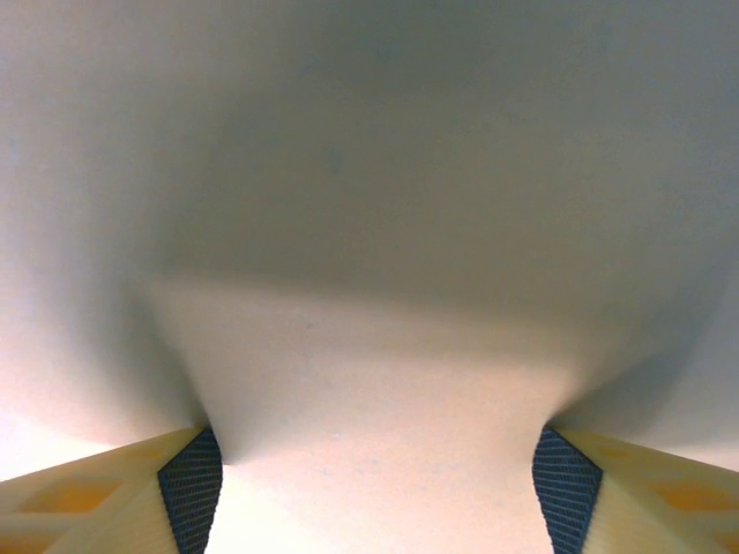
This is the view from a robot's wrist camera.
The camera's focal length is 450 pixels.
Measured from the camera, the point at (x=373, y=301) is 0.073 m away.
Between the point at (x=666, y=236) and the point at (x=137, y=416), the one that lies farther from the camera is the point at (x=137, y=416).
The real-world distance between the point at (x=46, y=339) and the point at (x=707, y=461) is approximately 0.133 m.
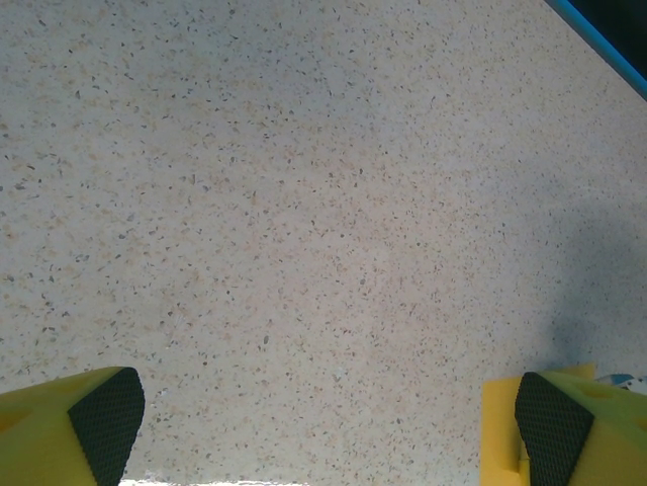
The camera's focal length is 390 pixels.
Measured from the camera, the point at (x=56, y=140) is 0.208 m away.
Between the point at (x=385, y=419) and the point at (x=12, y=120), the one that lies farther from the camera is the point at (x=385, y=419).
The real-world distance between the point at (x=12, y=120) and the point at (x=172, y=410) is approximately 0.179 m.
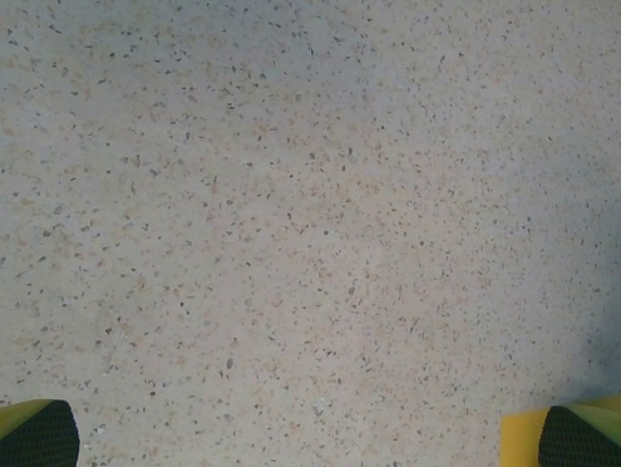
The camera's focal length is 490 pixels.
Measured from the camera, the point at (x=19, y=269) is 0.209 m away.
Between the point at (x=187, y=350) and the point at (x=481, y=437), the one that lies farther from the camera is the point at (x=481, y=437).
The real-world distance between the point at (x=187, y=350) and the point at (x=244, y=59) is approximately 0.156 m.
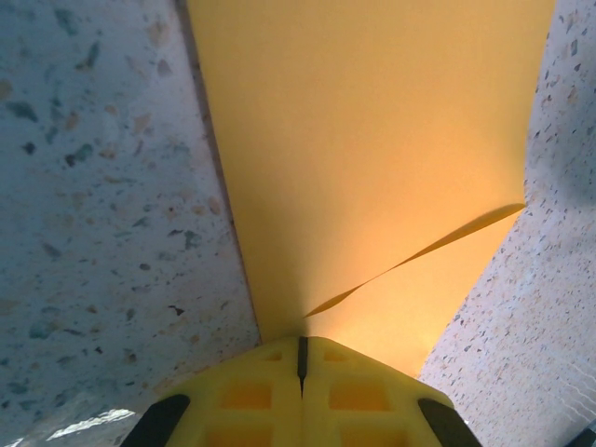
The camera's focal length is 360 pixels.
Measured from the camera, the point at (x=508, y=158) is 0.109 m away.
Between the point at (x=281, y=395) and the point at (x=482, y=71), the one that lies farther from the camera is the point at (x=482, y=71).
The real-world distance between the point at (x=400, y=133) and the point at (x=281, y=395) is approximately 0.060 m.
